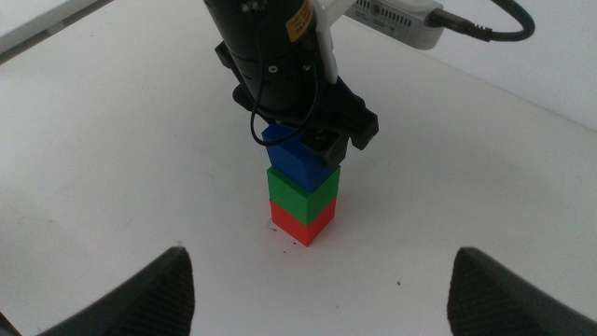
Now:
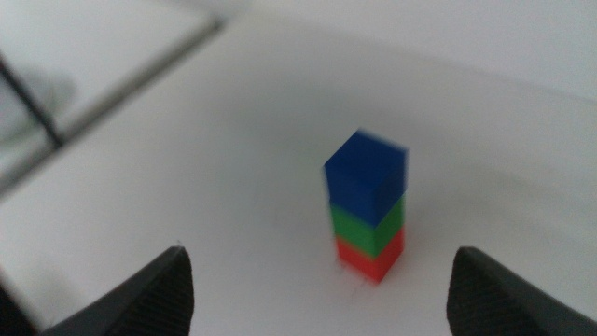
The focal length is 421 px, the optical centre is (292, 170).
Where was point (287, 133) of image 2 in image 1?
[231, 90]
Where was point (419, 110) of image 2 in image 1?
[361, 82]
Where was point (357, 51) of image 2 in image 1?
hidden
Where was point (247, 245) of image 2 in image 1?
[183, 202]
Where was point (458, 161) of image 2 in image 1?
[391, 136]
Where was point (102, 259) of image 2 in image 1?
[27, 206]
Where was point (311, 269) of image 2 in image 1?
[245, 229]
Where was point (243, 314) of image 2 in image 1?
hidden
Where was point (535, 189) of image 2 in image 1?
[455, 169]
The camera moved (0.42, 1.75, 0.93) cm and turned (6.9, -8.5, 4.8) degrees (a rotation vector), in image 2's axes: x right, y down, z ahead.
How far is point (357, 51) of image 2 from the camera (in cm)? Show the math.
Match in image 1: hidden, so can't triangulate
Depth by eye ≈ 70.5 cm
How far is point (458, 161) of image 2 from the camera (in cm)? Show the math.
Match in image 1: (391, 136)
Lens distortion: small
Without the rotation = (391, 136) rotated by (-6.9, 8.5, -4.8) degrees = (458, 175)
Shift in y = 175 - 161 = 14 px
Pixels from centre = 175 - 170 = 5 px
Depth = (focal length × move down - pixels from centre × move ahead) / shift = (421 × 1.75 - 5 × 0.93) / 14 = (736.75 - 4.65) / 14 = 732.1 / 14 = 52.3 cm
